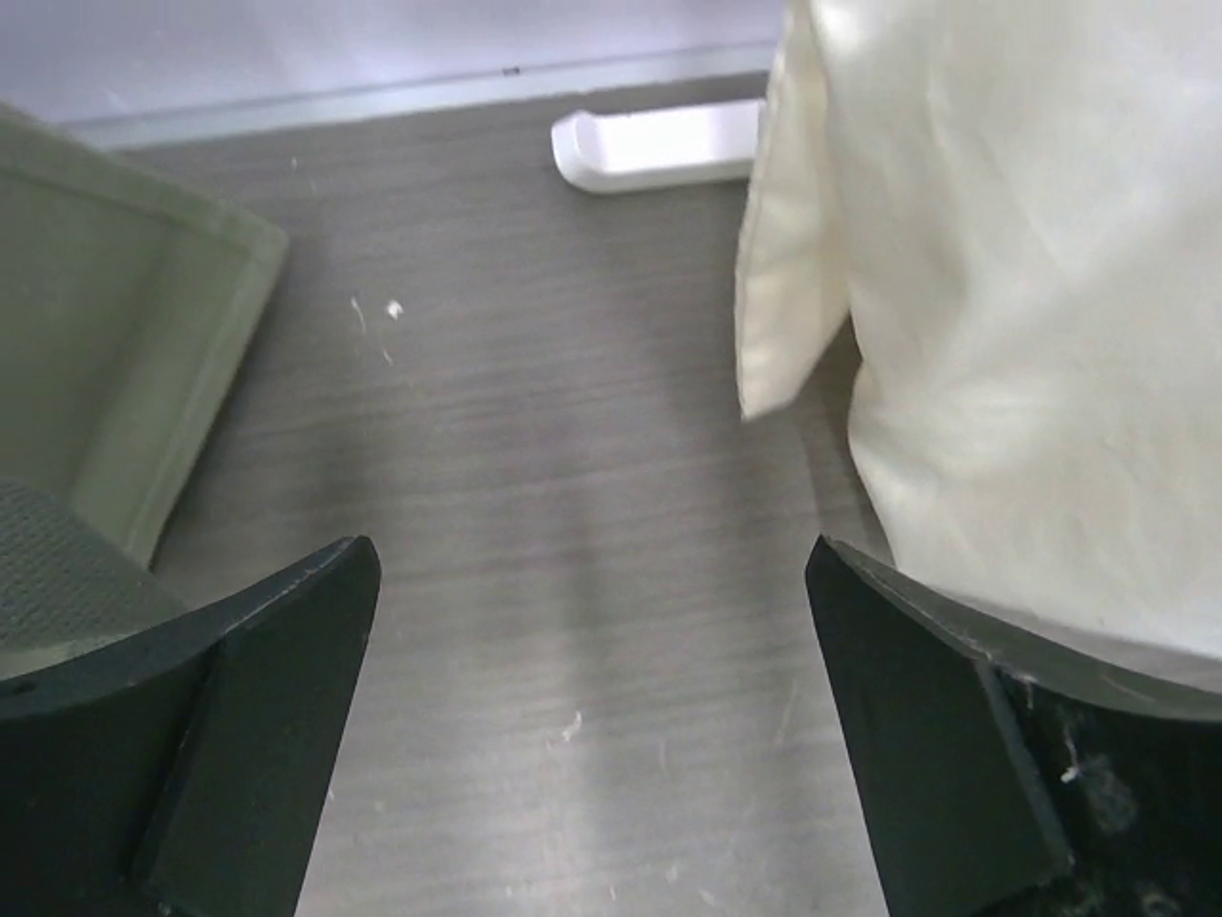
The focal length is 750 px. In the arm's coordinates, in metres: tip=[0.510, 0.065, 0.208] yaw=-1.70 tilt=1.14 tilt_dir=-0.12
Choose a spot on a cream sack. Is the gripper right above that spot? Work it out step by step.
Cream sack: at (1014, 287)
Going straight down, the gripper lands at: (600, 618)
Offset right in the picture: about 0.089 m
Offset up in the picture: about 0.056 m
Picture right, in the arm's axes = (cos(yaw), sin(yaw)) = (cos(-1.70), sin(-1.70)) = (-0.129, -0.992)
Picture up, in the arm's axes = (-sin(yaw), cos(yaw)) = (0.992, -0.129)
Move = offset right * picture right + offset up * picture up = 0.089 * (-0.129, -0.992) + 0.056 * (0.992, -0.129) = (0.044, -0.096) m
Target = tip + move = (0.510, 0.065) + (0.044, -0.096) = (0.554, -0.031) m
Distance to move = sqrt(0.044^2 + (-0.096)^2) = 0.106 m
Lined up (within 0.02 m)? 0.106 >= 0.02, so no
